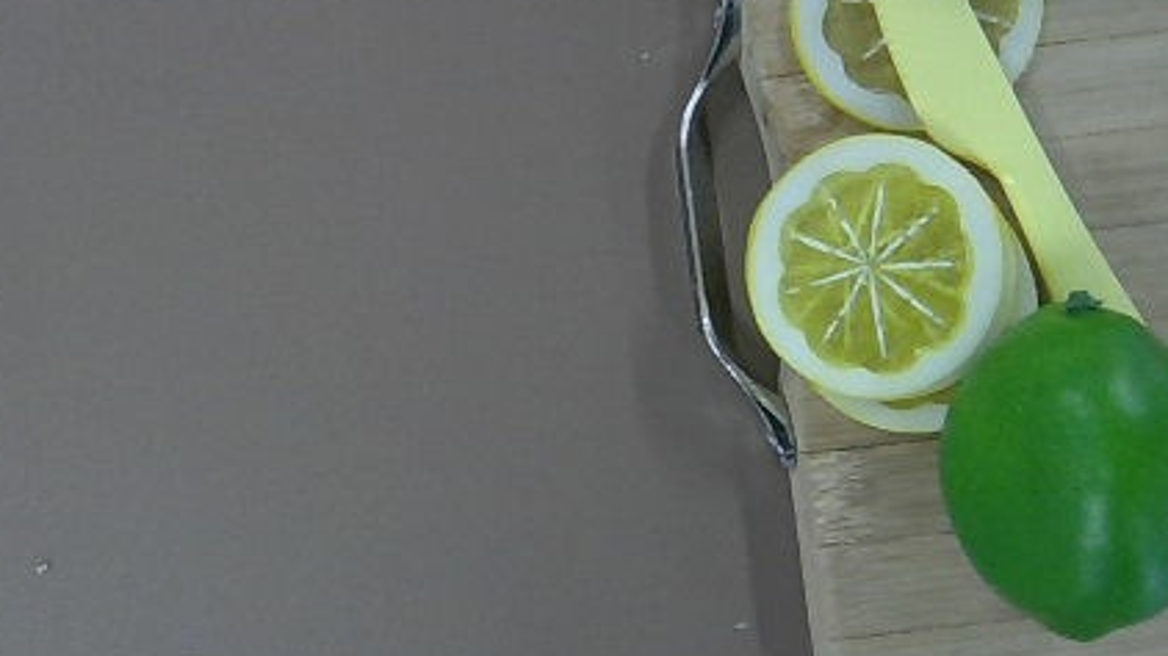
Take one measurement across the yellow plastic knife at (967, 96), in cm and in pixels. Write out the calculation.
Real span ≈ 2.1 cm
Edges: (923, 120), (1007, 76)
Span in pixels = √((1007 - 923)² + (120 - 76)²) = 95 px
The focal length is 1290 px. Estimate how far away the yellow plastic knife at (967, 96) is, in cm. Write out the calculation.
Distance = focal length × real span / span in pixels = 1290 × 2.1 / 95 = 28.5 cm
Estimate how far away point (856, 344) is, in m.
0.284
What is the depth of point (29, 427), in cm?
31.8
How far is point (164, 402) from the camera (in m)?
0.318
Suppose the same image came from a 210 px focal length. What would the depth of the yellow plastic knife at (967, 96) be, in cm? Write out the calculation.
Distance = focal length × real span / span in pixels = 210 × 2.1 / 95 = 4.6 cm
